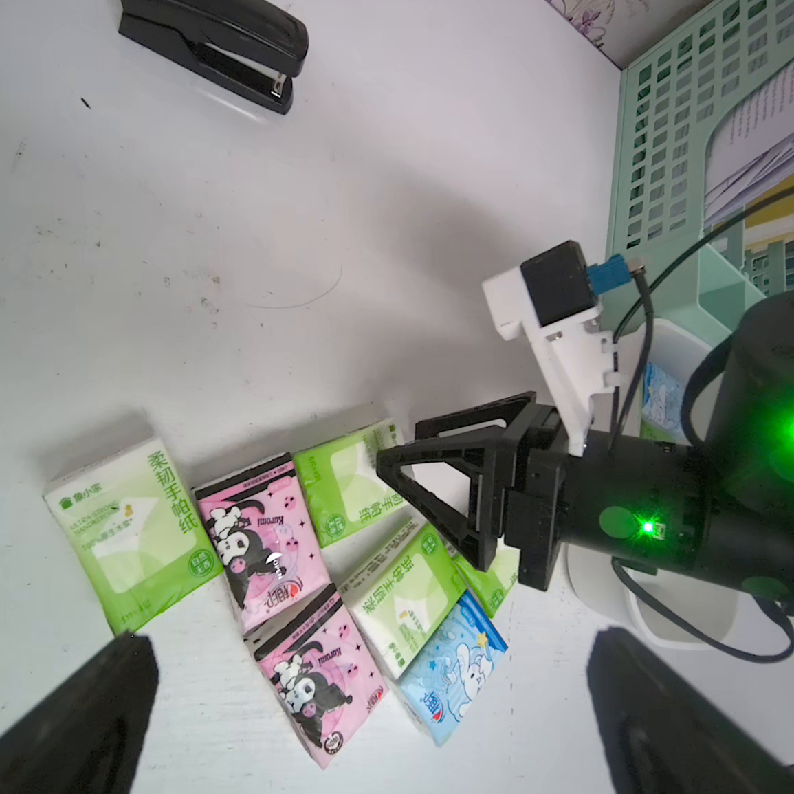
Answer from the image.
Would moving the gripper 11 cm in its pointing direction leave it still before the black stapler at column 188, row 22?
Answer: yes
Which direction, left or right, aligns the end effector with the light green pack at column 124, row 511? Tell me briefly.
Answer: Looks like left.
How much does the wrist need to advance for the fingertips to be even with the box at column 404, row 589? Tell me briefly.
Answer: Approximately 13.8 cm.
gripper pushed 30 cm where it points... still short of the blue pack at column 459, row 658?
Answer: no
What depth does the camera see the light green pack at column 124, row 511 at? Answer in a sentence.
Answer: The camera is 21.5 cm from the light green pack at column 124, row 511.
Relative to the gripper's current aim, how far over and up or down is the blue pack at column 459, row 658? Tell me briefly.
Answer: Approximately 5.4 cm to the right and 18.8 cm down.
How far up or down in the gripper frame must the TCP shift to be aligned with the black stapler at column 188, row 22? Answer in a sentence.
Answer: Jog 14.4 cm up.
